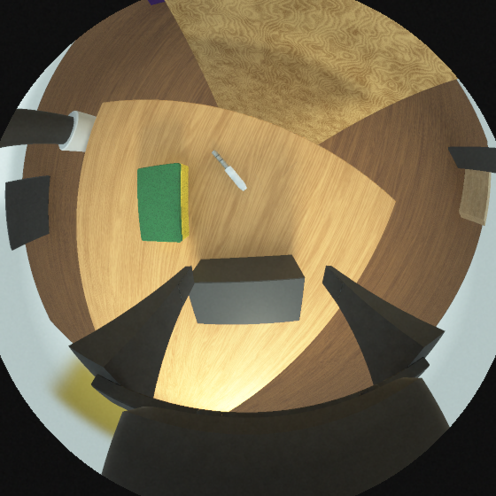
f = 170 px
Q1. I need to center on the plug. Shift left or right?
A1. Left.

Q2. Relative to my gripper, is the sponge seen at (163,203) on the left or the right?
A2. Pretty sure it's left.

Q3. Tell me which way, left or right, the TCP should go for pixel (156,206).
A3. Pretty sure it's left.

